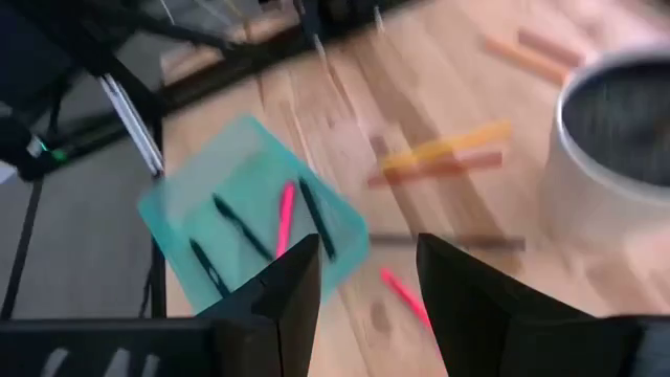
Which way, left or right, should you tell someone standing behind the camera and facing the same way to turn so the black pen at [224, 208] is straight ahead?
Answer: Left
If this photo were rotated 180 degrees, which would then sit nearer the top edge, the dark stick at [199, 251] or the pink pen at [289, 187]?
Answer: The dark stick
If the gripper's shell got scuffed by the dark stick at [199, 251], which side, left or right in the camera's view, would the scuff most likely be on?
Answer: Left
